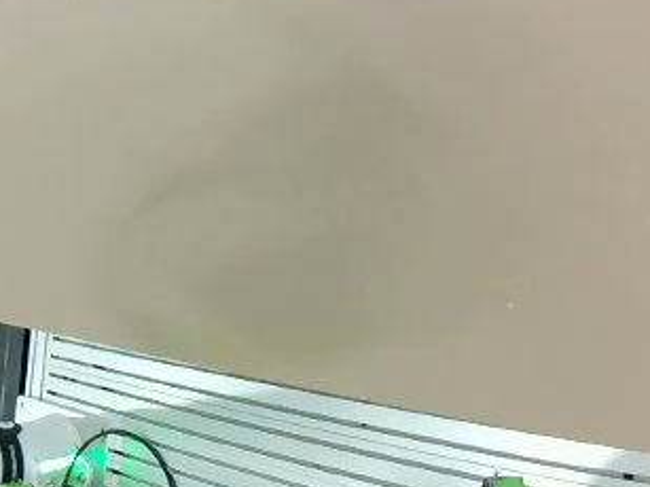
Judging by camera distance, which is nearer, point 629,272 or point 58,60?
point 629,272

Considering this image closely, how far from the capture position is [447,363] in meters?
0.676

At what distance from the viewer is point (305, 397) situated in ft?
3.004

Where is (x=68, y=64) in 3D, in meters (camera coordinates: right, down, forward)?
(-0.358, -0.258, 1.031)

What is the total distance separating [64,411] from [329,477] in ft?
1.622

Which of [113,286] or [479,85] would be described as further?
[113,286]

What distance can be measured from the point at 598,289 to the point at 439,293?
0.480 feet

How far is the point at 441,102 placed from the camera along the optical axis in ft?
2.337

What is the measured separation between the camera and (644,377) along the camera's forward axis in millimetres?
581

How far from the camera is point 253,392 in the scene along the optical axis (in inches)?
37.69

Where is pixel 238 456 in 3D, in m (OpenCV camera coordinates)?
(-0.108, 0.272, 0.956)

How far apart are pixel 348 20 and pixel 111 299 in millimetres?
439

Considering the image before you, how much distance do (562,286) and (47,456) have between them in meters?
0.782

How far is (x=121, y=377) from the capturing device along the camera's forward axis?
1090 millimetres

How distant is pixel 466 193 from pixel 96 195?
50.1cm

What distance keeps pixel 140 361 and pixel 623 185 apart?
28.51 inches

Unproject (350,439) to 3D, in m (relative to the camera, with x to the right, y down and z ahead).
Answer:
(0.032, 0.226, 0.874)

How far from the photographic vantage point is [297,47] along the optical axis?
81.2 centimetres

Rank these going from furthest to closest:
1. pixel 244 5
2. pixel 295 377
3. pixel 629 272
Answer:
pixel 244 5, pixel 295 377, pixel 629 272

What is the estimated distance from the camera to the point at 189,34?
90.3cm

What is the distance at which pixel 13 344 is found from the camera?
7.798ft

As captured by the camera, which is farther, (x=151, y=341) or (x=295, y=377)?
(x=151, y=341)

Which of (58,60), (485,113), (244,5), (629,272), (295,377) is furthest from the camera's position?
(58,60)
